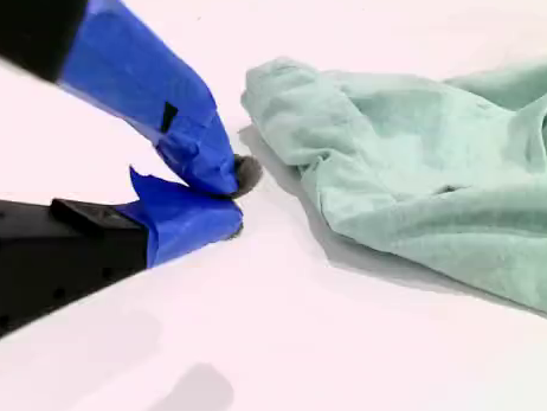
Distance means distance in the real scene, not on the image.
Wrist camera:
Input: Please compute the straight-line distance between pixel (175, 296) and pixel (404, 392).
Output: 8.4 cm
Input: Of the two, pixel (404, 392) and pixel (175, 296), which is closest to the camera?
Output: pixel (404, 392)
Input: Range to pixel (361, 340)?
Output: 14.7 cm
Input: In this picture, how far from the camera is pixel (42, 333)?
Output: 17.0 cm
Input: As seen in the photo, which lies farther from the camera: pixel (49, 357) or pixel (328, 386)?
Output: pixel (49, 357)
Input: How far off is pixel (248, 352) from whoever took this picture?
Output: 14.9 cm
